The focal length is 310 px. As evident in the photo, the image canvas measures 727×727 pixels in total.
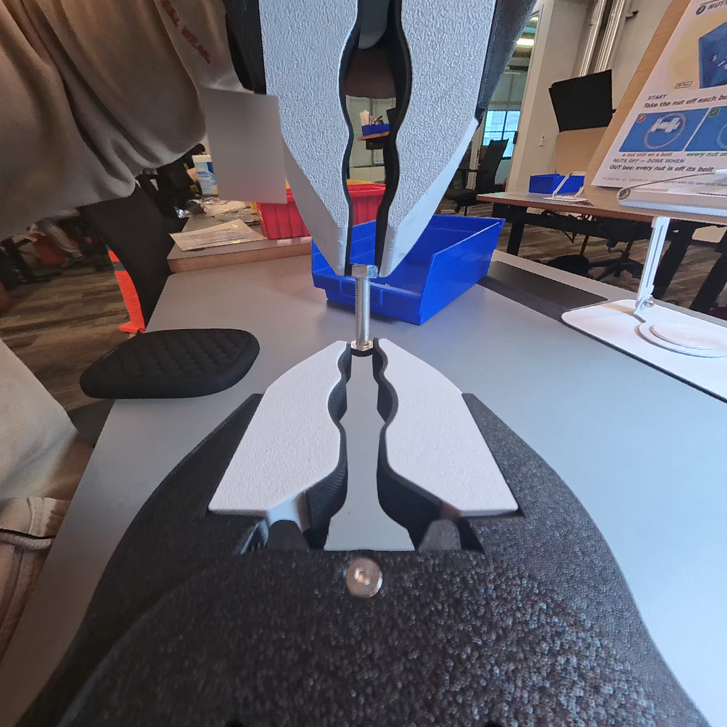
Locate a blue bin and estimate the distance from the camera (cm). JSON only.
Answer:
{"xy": [432, 275], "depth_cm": 39.2}

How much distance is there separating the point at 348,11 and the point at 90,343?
8.587ft

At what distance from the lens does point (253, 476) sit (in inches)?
2.77

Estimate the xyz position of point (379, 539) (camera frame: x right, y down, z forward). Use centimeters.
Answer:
(1.0, 11.2, 19.3)

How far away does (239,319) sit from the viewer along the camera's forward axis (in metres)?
0.478

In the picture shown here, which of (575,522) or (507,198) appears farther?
(507,198)

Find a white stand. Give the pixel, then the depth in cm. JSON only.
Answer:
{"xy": [653, 252], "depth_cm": 37.8}

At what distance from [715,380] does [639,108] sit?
306mm

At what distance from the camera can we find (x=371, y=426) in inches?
10.87

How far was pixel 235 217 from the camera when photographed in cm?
114.2

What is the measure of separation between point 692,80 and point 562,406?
35.1 cm

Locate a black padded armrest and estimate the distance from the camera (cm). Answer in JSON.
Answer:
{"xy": [169, 362], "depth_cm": 34.3}

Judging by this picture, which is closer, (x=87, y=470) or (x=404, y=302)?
(x=87, y=470)

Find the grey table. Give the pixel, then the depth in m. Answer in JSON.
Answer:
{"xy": [551, 393], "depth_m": 0.304}

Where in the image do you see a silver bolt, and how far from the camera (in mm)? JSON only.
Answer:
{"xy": [362, 311], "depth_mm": 122}

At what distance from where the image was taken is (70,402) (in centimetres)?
150.0

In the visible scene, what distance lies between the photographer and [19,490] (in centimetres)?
21.7

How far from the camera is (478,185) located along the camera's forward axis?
12.560 ft

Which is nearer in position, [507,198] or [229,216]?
[229,216]

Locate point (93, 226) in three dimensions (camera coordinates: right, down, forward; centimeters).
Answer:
(-75.9, -38.6, 85.8)

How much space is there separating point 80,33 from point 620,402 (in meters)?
0.488

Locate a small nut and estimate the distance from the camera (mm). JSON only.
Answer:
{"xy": [362, 345], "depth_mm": 127}

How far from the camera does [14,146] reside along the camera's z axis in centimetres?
20.7
